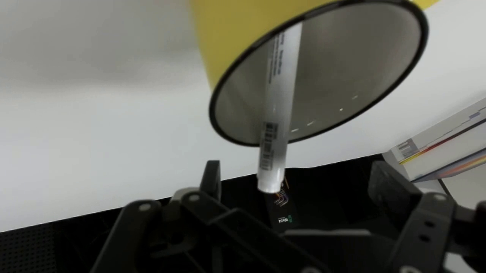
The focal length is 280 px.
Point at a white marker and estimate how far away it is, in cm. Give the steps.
Pixel: (284, 46)
Edges: (264, 105), (291, 109)
Apparent size = sqrt((291 - 264)^2 + (109 - 105)^2) = 27 px
Actual size ≈ 1.4 cm
Depth = focal length * actual size / apparent size = 280 * 1.4 / 27 = 14.5 cm
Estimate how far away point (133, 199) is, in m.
0.41
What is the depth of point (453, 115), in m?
0.50
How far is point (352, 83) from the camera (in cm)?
14.8
